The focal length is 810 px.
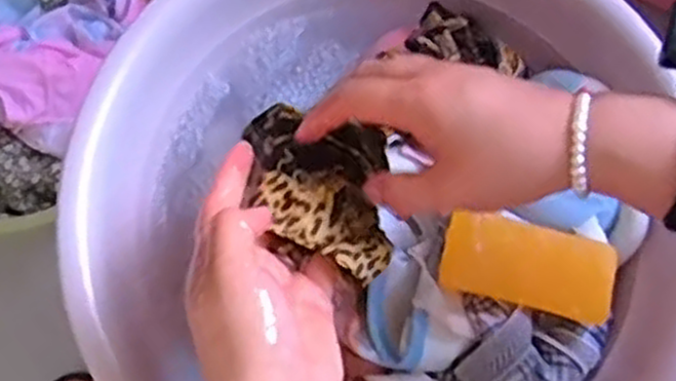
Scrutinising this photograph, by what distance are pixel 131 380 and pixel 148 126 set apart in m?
0.178

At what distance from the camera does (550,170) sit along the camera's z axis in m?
0.376

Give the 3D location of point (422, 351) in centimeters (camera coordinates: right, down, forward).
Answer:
(5.1, 9.7, 50.9)

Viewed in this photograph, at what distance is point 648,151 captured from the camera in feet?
1.186

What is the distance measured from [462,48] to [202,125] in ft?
0.647

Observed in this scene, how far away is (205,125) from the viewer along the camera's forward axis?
59.6 centimetres

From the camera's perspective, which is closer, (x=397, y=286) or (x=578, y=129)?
(x=578, y=129)

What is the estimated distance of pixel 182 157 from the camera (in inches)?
23.19

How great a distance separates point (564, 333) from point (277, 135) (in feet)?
0.719

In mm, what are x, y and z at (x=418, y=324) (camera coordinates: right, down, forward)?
(49, 81, 511)

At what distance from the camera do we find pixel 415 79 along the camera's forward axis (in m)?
0.400

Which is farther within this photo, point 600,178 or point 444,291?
point 444,291

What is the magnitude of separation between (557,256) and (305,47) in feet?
0.782

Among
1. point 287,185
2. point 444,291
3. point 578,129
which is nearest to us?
point 578,129

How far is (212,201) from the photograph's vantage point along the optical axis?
17.14 inches

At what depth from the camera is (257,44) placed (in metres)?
0.605

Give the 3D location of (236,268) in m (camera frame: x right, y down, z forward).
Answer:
(-0.046, 0.035, 0.377)

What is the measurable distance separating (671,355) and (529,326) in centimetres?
8.3

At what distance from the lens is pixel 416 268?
52.3cm

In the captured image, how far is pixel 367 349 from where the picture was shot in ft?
1.721

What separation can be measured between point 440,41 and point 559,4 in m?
0.087

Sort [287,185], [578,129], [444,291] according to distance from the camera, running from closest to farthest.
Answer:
[578,129]
[287,185]
[444,291]
